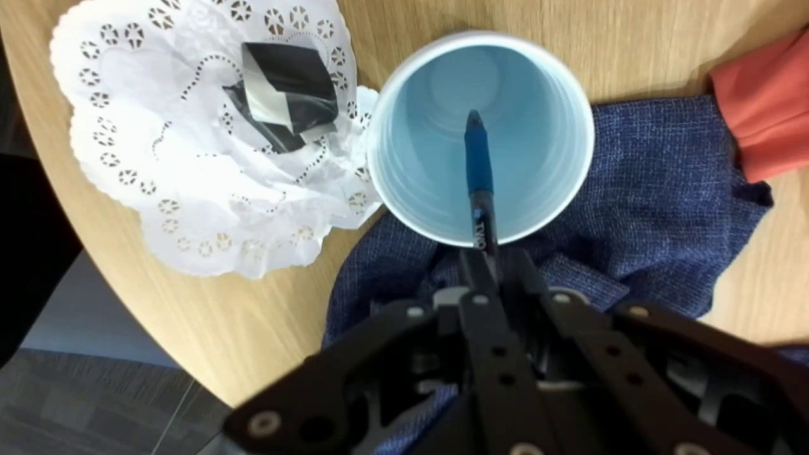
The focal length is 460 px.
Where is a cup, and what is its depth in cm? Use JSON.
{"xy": [487, 71], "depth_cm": 28.0}
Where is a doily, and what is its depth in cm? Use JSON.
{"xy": [240, 204], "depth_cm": 33.5}
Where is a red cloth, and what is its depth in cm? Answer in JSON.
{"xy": [762, 81], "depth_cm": 28.8}
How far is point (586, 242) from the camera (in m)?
0.362
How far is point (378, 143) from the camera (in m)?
0.194
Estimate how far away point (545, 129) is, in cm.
22.9
